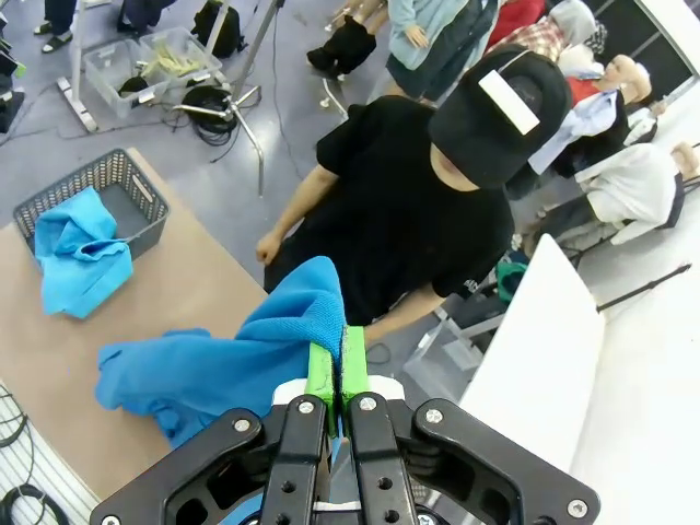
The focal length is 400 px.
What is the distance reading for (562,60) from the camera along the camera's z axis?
172.4cm

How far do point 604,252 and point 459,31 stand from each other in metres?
2.61

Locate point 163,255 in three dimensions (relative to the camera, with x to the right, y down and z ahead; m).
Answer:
(-0.425, -0.044, 0.840)

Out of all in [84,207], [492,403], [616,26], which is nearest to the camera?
[84,207]

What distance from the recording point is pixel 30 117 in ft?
5.11

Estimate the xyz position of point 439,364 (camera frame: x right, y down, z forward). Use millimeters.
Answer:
(516, 521, 2220)

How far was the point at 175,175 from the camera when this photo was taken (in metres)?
1.89

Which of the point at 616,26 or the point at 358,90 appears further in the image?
the point at 616,26

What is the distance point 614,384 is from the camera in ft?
6.25

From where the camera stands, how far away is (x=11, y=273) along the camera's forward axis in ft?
2.07

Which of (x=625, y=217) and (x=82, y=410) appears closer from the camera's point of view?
(x=82, y=410)

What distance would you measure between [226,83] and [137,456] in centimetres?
233.8

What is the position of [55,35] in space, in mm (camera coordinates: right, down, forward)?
(-1958, -1590, 1743)

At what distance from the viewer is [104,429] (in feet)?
2.06

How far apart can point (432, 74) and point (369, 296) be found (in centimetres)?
136.8

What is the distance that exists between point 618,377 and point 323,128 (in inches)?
97.80

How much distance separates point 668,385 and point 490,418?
4.238 ft

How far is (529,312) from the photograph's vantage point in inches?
55.41

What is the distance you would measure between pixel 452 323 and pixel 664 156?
6.434 feet

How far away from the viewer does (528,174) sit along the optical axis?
2.19 m

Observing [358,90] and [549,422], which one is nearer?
[549,422]

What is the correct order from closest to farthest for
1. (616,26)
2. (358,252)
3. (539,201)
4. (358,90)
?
(358,252)
(358,90)
(539,201)
(616,26)

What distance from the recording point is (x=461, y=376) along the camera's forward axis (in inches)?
89.06
